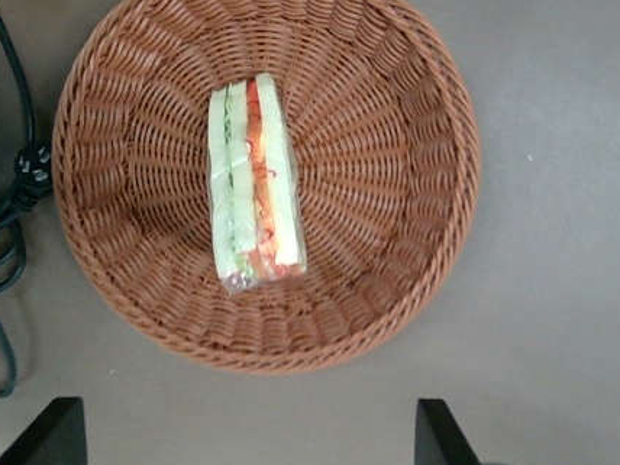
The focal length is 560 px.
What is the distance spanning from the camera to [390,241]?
43.9cm

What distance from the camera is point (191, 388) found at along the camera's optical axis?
18.94 inches

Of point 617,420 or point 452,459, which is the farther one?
point 617,420

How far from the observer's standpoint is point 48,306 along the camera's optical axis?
0.464 meters

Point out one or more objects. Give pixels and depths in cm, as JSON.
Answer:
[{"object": "sandwich", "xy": [254, 183], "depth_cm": 34.3}]

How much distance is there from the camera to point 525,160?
43.6 cm

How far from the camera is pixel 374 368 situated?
47.6cm

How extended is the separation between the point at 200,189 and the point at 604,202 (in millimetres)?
315

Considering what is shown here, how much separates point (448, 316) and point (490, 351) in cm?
4.8

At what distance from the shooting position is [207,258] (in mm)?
441

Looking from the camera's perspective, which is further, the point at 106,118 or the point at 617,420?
the point at 617,420

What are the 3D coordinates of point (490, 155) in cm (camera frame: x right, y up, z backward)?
(13.9, 5.9, -43.5)

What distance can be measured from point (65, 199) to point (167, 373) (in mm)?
176

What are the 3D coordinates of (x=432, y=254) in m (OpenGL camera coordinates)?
(0.086, -0.015, -0.400)

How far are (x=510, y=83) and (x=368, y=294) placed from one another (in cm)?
19.2

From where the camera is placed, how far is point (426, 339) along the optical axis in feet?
1.542

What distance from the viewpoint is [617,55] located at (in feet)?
1.375

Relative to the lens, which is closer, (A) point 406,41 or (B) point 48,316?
(A) point 406,41
